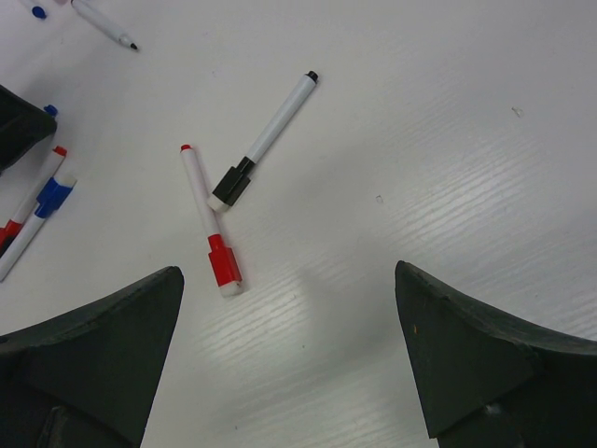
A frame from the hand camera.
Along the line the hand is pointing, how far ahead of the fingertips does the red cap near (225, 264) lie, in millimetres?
52 millimetres.
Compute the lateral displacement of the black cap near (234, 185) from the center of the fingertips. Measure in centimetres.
4 centimetres to the left.
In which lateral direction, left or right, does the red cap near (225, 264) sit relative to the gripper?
Left.
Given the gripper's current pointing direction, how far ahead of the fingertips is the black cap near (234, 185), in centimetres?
10 centimetres.
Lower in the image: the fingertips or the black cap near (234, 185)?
The fingertips.
